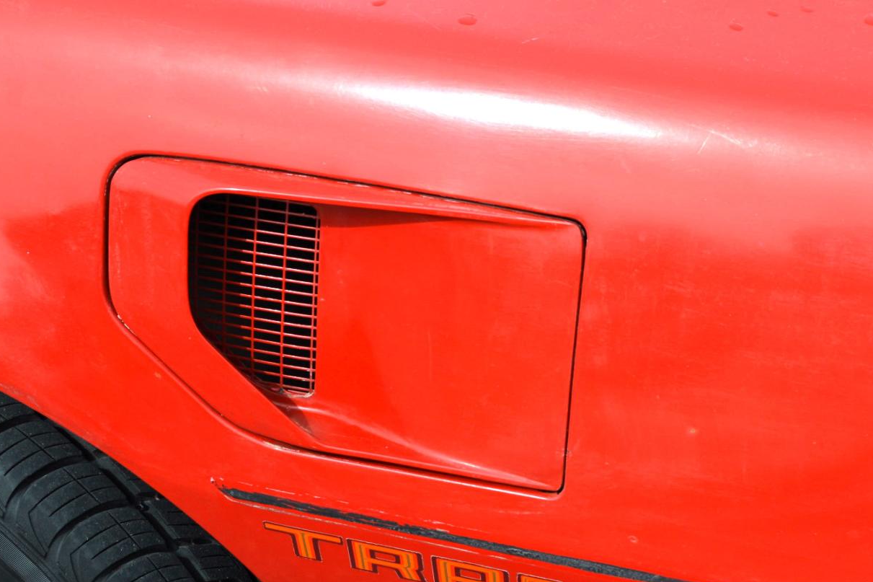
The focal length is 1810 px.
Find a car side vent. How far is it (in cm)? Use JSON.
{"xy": [259, 286], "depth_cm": 151.0}
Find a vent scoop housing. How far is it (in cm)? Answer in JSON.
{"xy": [351, 312], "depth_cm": 148.4}
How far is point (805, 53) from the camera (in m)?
1.433
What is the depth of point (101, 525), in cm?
167.3
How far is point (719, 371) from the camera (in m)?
1.415
